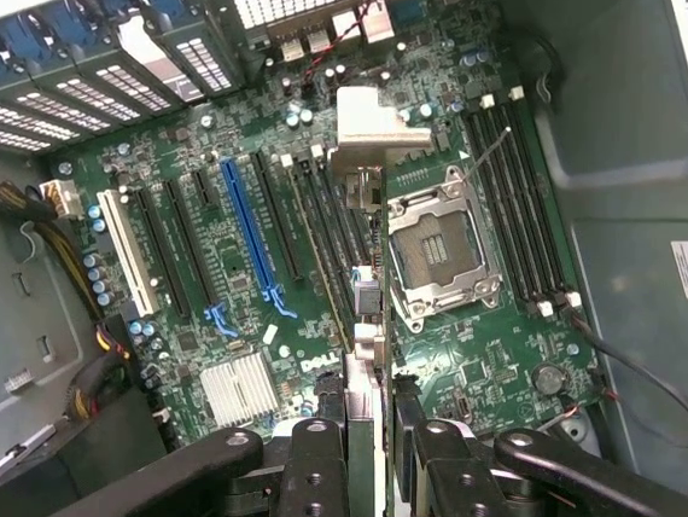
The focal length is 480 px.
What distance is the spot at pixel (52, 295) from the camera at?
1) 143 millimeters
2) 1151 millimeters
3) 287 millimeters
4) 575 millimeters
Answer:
3
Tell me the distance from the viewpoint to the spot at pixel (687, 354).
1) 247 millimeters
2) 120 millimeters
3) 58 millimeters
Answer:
1
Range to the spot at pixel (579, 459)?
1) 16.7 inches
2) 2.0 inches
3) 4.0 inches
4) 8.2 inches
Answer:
3
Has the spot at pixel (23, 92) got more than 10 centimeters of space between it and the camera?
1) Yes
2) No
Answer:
1
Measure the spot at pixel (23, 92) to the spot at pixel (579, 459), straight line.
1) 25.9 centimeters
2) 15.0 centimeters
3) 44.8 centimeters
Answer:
1
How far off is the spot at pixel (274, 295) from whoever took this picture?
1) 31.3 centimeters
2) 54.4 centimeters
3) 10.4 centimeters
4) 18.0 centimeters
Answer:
1
